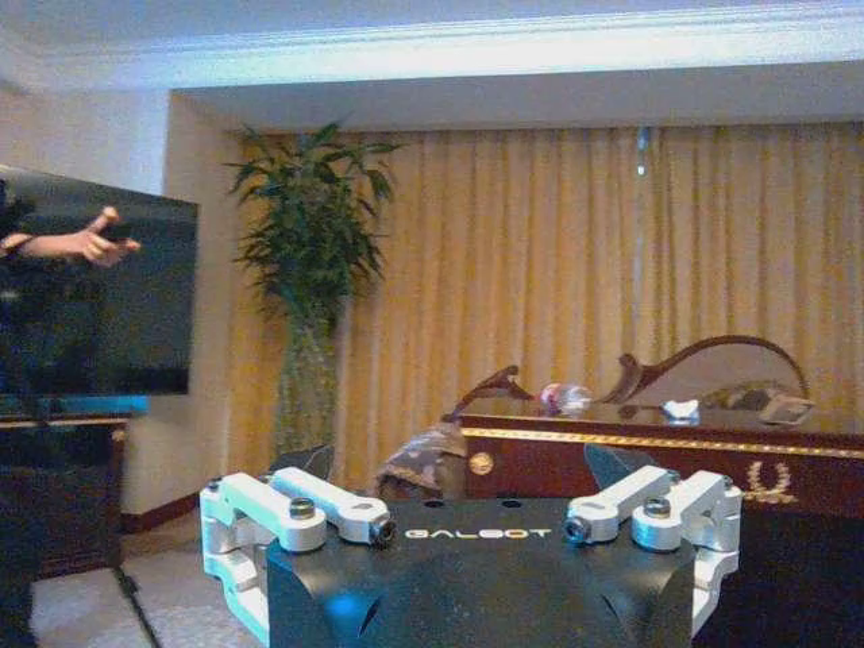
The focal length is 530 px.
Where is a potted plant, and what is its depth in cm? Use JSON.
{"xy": [321, 188], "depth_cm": 276.4}
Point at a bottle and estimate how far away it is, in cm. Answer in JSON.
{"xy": [569, 398], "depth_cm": 115.8}
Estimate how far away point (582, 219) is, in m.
3.138
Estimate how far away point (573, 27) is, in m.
2.407
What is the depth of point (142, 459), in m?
2.629
